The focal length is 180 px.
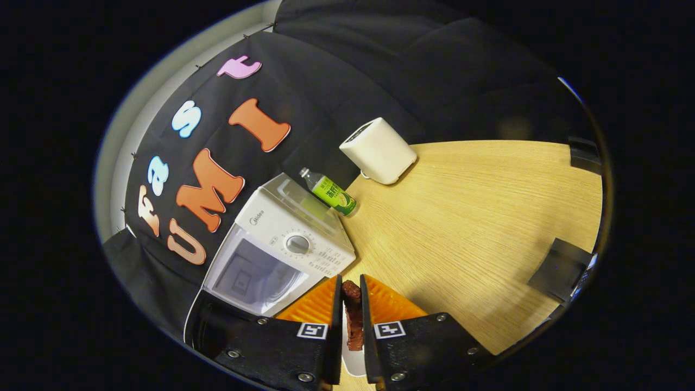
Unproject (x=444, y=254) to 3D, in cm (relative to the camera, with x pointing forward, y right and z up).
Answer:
(19.3, 12.6, -8.2)

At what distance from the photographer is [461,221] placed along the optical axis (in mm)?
206

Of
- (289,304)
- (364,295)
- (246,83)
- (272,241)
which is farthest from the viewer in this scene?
(246,83)

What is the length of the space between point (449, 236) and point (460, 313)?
0.122 meters

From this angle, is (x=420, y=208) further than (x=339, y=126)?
No

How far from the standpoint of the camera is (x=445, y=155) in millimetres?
338

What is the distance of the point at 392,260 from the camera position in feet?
0.843

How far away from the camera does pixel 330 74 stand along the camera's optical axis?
594 mm

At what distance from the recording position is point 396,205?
36.4 cm

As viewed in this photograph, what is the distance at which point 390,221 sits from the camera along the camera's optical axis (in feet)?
1.117

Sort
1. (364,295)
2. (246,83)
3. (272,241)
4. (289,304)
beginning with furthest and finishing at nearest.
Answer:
(246,83)
(289,304)
(272,241)
(364,295)

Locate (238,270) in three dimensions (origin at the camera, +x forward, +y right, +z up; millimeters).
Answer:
(478, -399, -289)

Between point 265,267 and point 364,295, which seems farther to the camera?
point 265,267

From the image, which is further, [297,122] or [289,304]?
[297,122]

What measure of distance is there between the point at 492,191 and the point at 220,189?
92.4cm

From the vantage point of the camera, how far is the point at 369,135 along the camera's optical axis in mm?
355

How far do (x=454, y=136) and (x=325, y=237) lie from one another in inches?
30.20

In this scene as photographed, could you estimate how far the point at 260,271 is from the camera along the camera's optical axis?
545 mm

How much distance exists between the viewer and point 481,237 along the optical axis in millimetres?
164

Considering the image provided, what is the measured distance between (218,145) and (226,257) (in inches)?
23.93

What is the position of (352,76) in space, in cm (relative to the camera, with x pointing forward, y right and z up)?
(61.2, 1.3, 65.0)

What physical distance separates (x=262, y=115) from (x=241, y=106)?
13.1cm

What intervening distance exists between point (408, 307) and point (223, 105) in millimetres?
965
